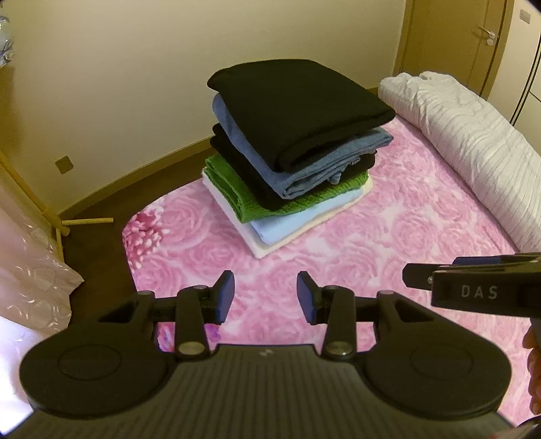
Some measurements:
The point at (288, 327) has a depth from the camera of 411 mm.
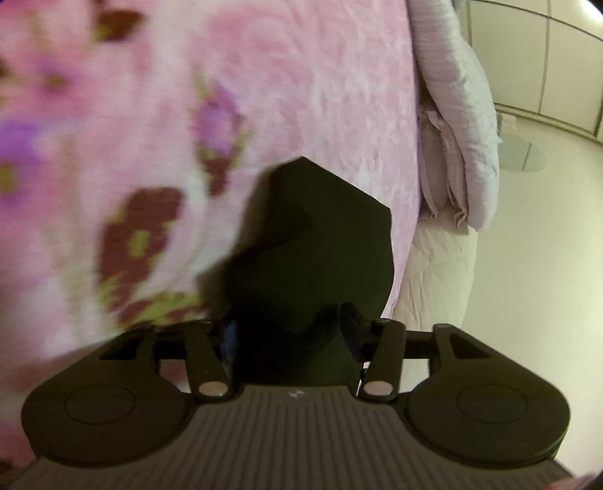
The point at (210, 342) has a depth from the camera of 86 mm.
